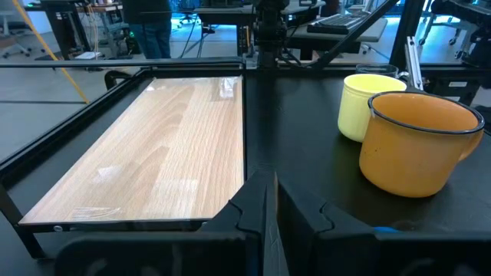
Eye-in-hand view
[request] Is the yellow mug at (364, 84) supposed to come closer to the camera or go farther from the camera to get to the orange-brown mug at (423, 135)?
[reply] closer
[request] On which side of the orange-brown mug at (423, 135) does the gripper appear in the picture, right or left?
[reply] left
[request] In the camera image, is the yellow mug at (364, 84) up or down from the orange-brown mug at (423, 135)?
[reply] up
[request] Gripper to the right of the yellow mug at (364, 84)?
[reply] No.
